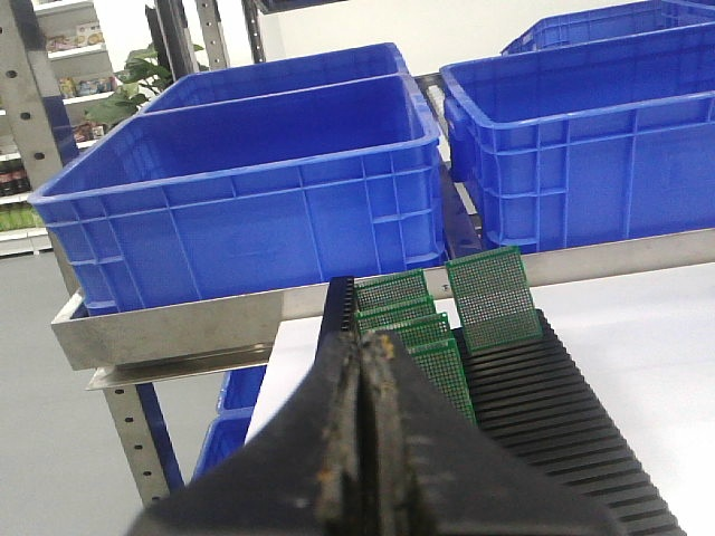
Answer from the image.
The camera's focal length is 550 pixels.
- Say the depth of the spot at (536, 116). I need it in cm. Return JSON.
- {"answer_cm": 82.8}
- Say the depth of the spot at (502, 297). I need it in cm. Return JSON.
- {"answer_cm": 43.6}
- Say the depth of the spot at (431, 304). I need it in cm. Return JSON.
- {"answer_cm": 39.5}
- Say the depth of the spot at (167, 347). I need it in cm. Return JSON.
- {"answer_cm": 63.1}
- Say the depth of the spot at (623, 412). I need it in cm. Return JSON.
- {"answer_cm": 38.9}
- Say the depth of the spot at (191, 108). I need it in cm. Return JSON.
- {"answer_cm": 81.9}
